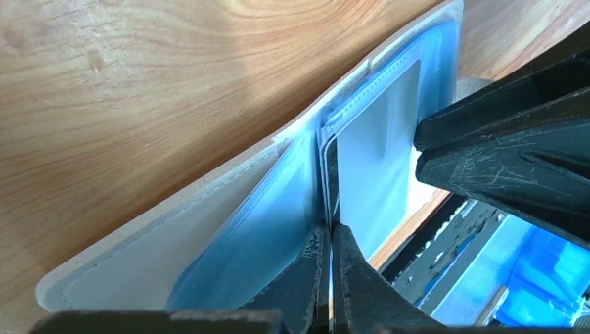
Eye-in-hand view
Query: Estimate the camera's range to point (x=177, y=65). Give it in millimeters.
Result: 91 millimeters
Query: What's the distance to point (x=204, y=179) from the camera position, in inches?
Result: 4.2 inches
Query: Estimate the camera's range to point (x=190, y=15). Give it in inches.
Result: 3.5 inches
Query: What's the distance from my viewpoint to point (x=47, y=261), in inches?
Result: 3.5 inches
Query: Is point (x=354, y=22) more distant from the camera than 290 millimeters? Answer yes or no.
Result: No
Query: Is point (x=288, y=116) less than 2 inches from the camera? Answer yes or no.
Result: No
